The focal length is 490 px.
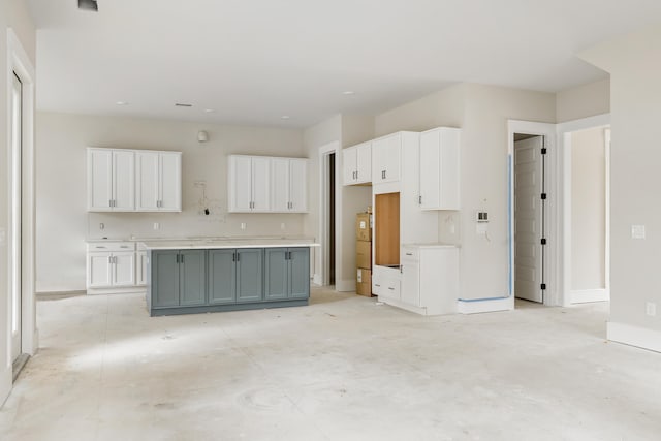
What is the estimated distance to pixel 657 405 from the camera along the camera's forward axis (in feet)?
10.3

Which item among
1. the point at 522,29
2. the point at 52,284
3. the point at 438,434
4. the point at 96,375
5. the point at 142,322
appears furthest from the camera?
the point at 52,284

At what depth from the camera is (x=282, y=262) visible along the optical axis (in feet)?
21.4

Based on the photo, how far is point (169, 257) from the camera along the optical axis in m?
5.97

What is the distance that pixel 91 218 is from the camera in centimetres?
816

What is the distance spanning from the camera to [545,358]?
165 inches

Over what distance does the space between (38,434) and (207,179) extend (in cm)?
656

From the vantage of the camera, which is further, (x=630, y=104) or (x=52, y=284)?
(x=52, y=284)

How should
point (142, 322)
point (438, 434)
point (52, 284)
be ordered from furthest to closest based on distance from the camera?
point (52, 284) > point (142, 322) > point (438, 434)

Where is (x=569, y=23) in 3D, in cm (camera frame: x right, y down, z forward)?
(216, -178, 441)

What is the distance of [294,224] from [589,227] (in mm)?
5124

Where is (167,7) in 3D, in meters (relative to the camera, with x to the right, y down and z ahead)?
(-1.34, -1.75, 4.03)

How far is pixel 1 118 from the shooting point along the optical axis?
3.17m

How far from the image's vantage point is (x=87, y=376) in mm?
3715

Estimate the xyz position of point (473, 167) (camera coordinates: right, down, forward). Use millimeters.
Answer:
(1828, -673, 6250)

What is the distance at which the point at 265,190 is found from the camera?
9039 mm

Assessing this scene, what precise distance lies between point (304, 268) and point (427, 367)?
300cm

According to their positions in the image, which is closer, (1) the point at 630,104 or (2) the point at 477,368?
(2) the point at 477,368

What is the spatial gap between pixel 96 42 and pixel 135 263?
4021 millimetres

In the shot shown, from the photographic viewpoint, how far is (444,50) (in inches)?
199

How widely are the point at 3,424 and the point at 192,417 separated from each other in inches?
41.6

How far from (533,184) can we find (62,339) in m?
6.22
